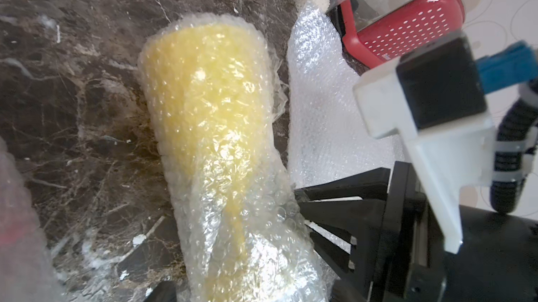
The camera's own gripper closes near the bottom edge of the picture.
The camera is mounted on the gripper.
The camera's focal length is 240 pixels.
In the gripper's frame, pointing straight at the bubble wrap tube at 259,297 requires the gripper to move down.
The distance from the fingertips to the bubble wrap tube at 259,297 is 5.7 cm.
